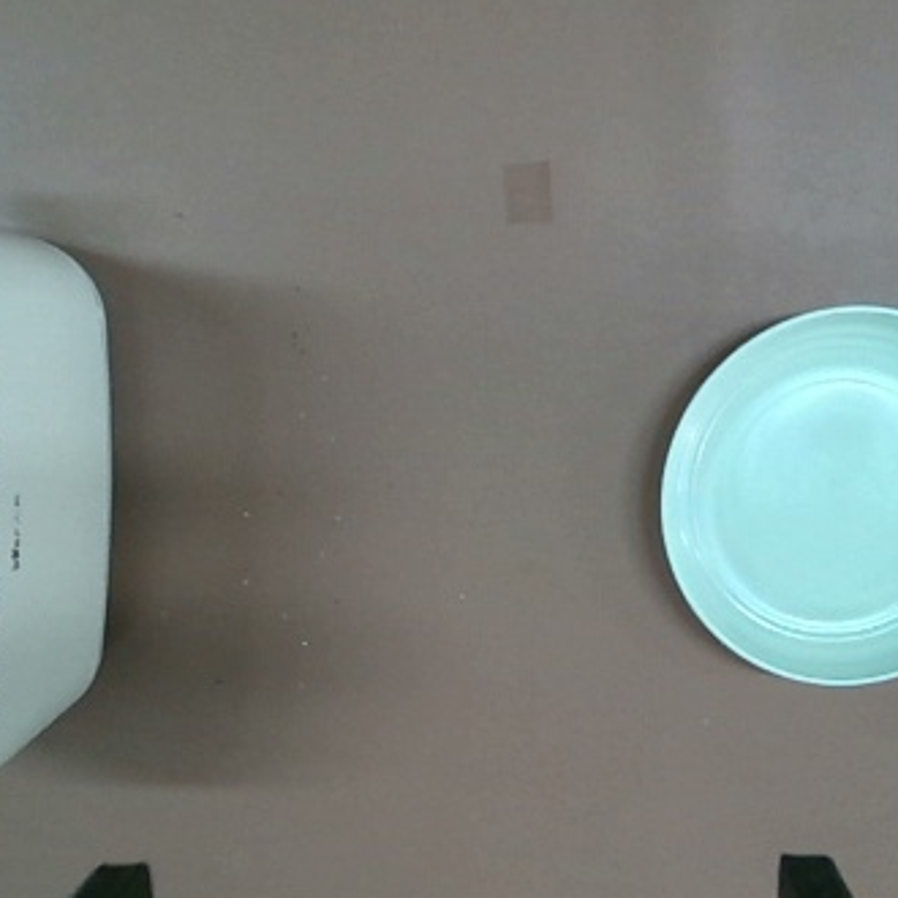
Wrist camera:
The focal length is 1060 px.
Is a 20 centimeters forward movement of the gripper going to overshoot the pale mint-green plate at column 853, row 458 with the fingertips?
(A) No
(B) Yes
A

are your jaws left of the pale mint-green plate at column 853, row 458?
(A) Yes
(B) No
A

robot gripper, avoid the pale mint-green plate at column 853, row 458: which vertical image direction?
(A) down
(B) up
A

